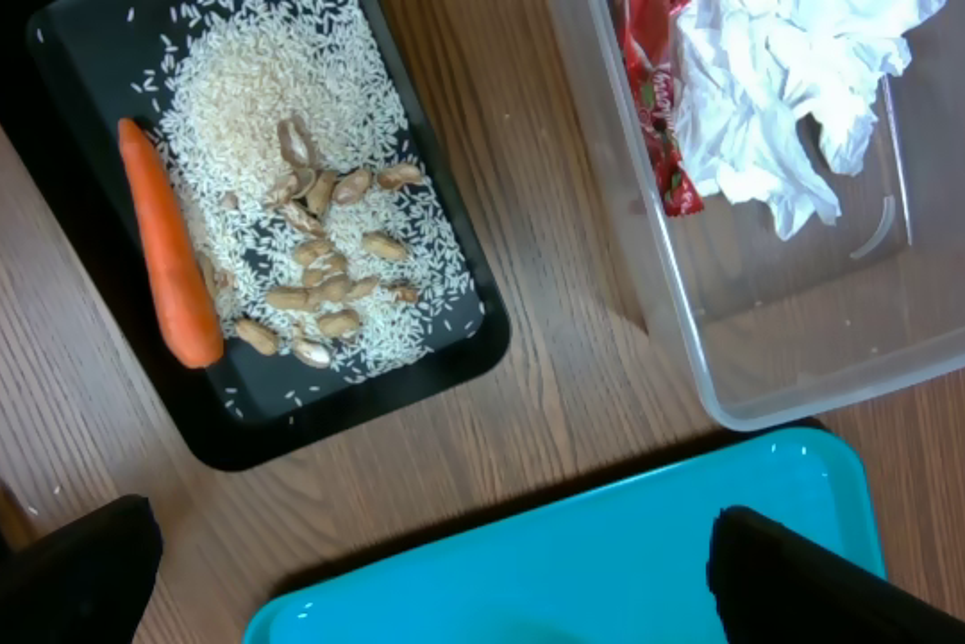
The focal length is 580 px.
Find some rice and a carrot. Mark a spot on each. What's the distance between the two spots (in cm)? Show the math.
Rice: at (281, 61), depth ≈ 29.6 cm
Carrot: at (186, 312), depth ≈ 30.8 cm
Difference across the image ≈ 13.9 cm
Depth difference = 30.8 - 29.6 = 1.2 cm
Straight-line distance = sqrt(difference across the image^2 + depth difference^2) = sqrt(13.9^2 + 1.2^2) = 14.0 cm
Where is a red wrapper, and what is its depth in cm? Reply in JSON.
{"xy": [651, 36], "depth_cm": 27.1}
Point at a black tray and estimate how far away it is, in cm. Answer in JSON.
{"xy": [79, 176], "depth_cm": 30.6}
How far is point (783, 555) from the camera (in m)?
0.077
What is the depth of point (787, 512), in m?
0.378
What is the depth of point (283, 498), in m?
0.366
